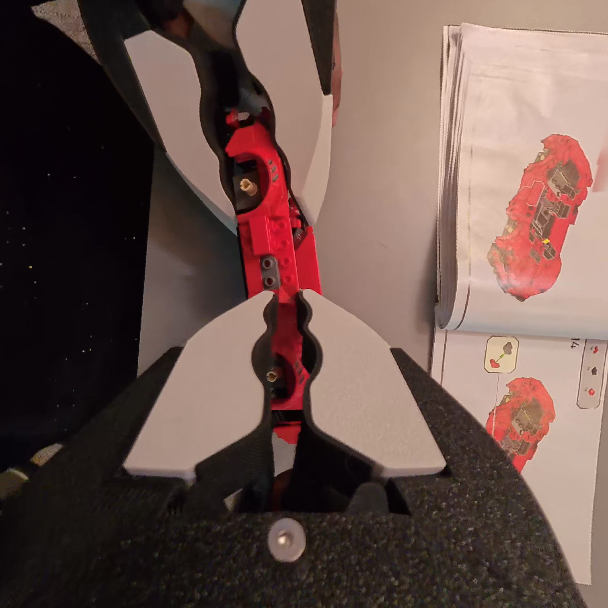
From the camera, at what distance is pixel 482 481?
6.2cm

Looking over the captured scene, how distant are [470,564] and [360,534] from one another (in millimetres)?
16

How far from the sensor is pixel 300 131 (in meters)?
0.136

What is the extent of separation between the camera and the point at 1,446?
0.205 m

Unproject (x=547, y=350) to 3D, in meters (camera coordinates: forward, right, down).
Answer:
(0.227, 0.166, 0.032)

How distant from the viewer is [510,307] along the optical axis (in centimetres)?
20.3

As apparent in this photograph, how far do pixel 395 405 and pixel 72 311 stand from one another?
8.71 inches

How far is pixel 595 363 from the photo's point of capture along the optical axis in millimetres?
231

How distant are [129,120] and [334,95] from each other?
13.7 cm

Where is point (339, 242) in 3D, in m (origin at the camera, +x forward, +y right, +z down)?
(0.215, 0.023, -0.040)

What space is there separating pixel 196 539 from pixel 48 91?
0.834 feet

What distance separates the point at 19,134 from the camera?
17.3cm

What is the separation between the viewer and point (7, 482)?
78.4 cm

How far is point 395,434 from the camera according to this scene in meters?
0.071

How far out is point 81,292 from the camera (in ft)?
0.690

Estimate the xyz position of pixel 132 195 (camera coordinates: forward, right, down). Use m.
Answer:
(0.215, -0.115, -0.072)

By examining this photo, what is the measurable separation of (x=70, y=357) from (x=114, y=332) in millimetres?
32

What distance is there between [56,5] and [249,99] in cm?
16.9
